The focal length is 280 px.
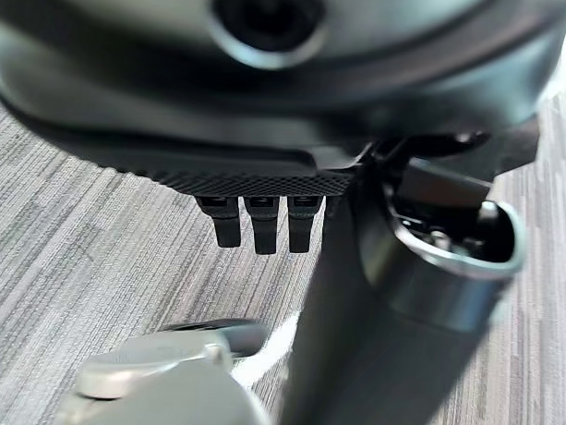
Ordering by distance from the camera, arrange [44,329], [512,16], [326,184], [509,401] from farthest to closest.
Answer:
1. [509,401]
2. [44,329]
3. [326,184]
4. [512,16]

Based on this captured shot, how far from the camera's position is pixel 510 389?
65.5 centimetres

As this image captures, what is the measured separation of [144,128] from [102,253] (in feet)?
1.890

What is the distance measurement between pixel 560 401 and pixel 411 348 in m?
1.097

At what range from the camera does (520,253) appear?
57 mm

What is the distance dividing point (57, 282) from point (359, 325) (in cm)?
61.1

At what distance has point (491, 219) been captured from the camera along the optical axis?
63mm

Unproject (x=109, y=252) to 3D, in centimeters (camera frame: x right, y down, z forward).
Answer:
(-32.4, 7.6, 53.7)

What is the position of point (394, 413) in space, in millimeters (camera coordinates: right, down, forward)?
(31, 56, 74)

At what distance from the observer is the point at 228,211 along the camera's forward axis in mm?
141

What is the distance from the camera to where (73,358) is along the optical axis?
484 mm

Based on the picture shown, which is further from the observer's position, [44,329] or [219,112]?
[44,329]

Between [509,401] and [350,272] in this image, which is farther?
[509,401]

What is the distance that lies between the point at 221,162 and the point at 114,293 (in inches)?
22.36

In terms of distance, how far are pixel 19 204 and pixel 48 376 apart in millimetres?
305

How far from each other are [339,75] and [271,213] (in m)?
0.105

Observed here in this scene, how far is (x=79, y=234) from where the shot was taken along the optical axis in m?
0.536

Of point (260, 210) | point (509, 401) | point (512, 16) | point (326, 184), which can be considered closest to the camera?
point (512, 16)

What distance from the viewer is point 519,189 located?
87.3 centimetres

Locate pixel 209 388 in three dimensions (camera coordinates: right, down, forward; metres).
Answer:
(-0.042, 0.101, 0.158)

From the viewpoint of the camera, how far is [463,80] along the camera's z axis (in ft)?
0.154

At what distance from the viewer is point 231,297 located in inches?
22.46

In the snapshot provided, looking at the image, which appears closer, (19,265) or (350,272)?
(350,272)
